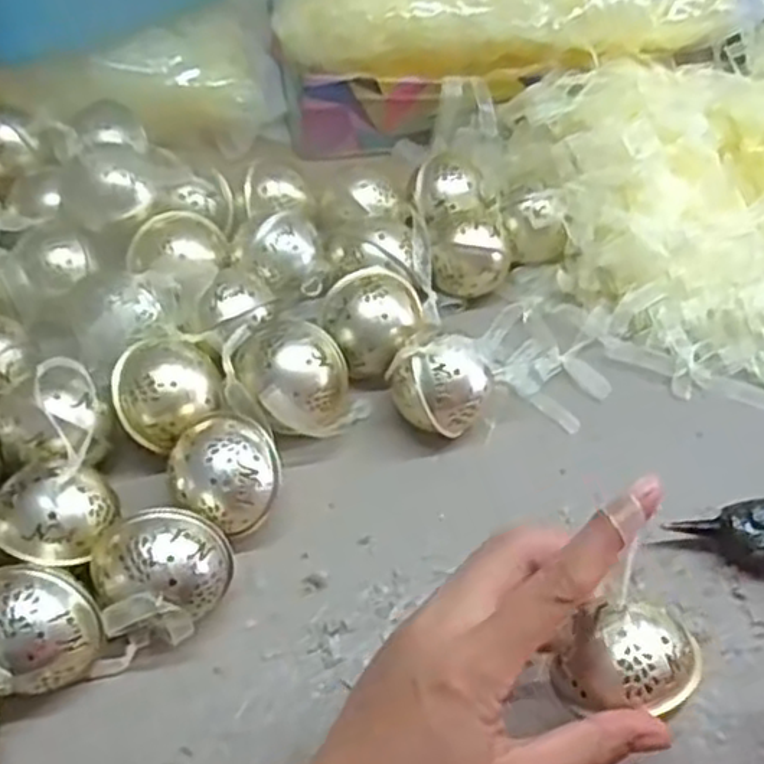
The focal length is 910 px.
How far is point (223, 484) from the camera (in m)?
0.43
